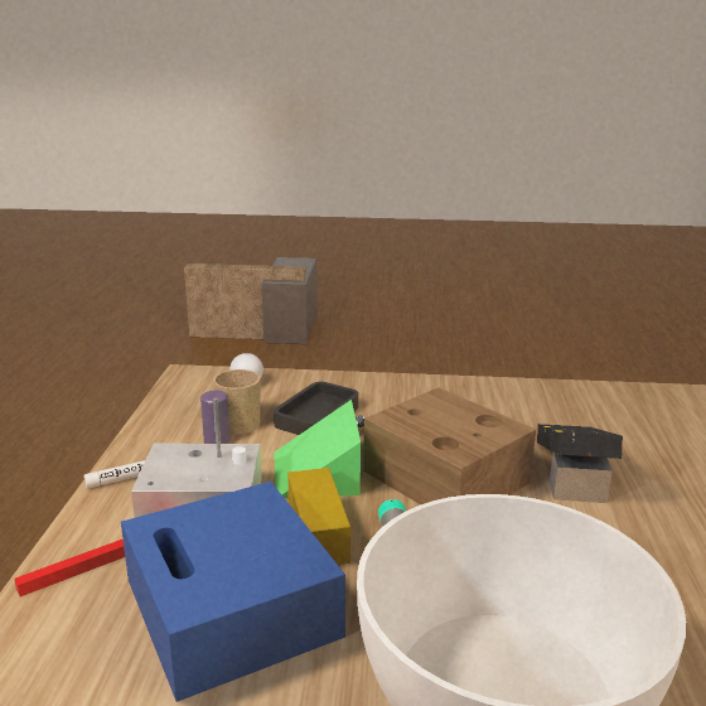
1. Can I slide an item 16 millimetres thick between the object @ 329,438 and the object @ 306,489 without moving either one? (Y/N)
N
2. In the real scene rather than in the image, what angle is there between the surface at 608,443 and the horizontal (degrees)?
65 degrees
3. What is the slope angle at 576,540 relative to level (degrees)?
84 degrees
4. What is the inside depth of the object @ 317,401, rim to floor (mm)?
13 millimetres
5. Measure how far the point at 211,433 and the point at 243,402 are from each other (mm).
51 millimetres
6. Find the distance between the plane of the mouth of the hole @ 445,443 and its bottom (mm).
10 millimetres
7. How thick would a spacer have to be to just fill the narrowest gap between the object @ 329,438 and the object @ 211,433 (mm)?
55 millimetres
